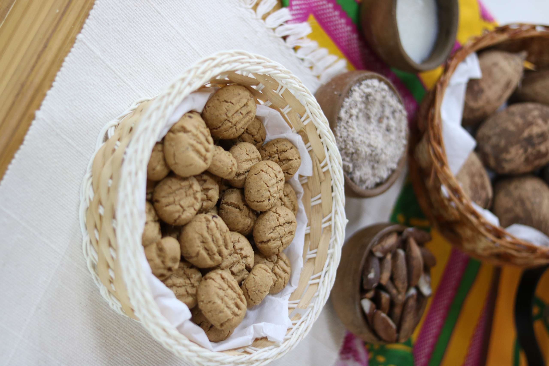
[INFO] depth to point (125,40): 322 millimeters
[INFO] the white powder in bowl located at (370,133) distance from lens: 369 millimeters
[INFO] depth at the pile of cookies: 312 millimeters
[INFO] the round cookie located at (189,146) distance from lens: 261 millimeters
[INFO] the round cookie located at (189,146) → the wooden bowl located at (332,111) length: 131 millimeters
[INFO] depth order point (20,202) vs the wooden bowl located at (332,111) - farther: The wooden bowl located at (332,111)
